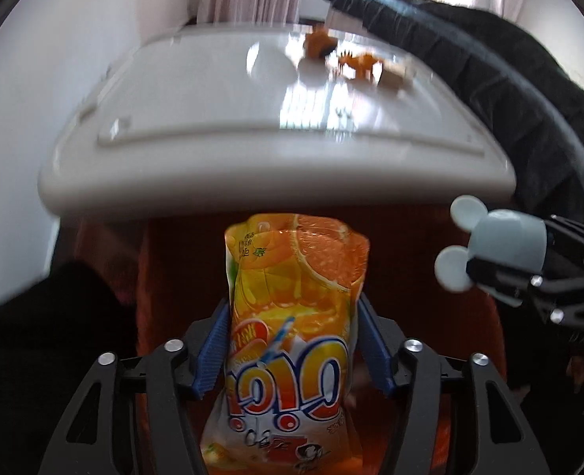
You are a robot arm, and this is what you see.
How far does the spot at (x=252, y=69) lie from the point of view of this shot? -> About 10.5 inches
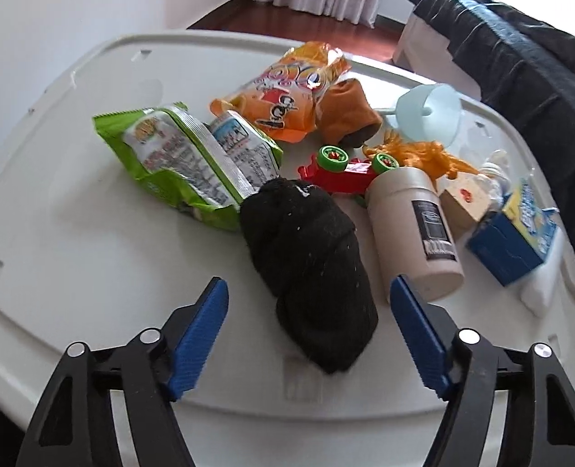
How far does the spot at (x=363, y=59) lie from the point of view of this shot? -> About 12.1 inches
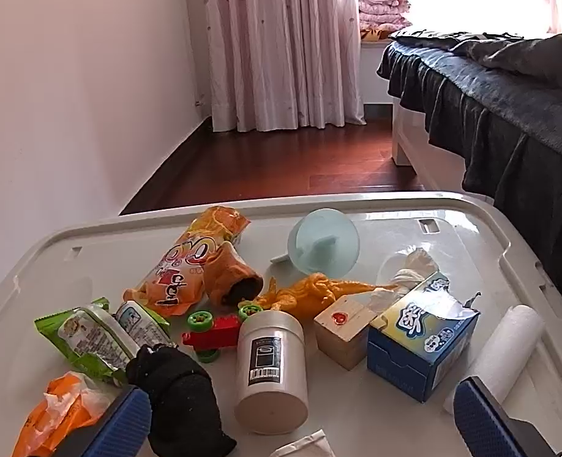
How far does the spot at (x=504, y=364) lie from the point of view of this shot? -> About 8.5 inches
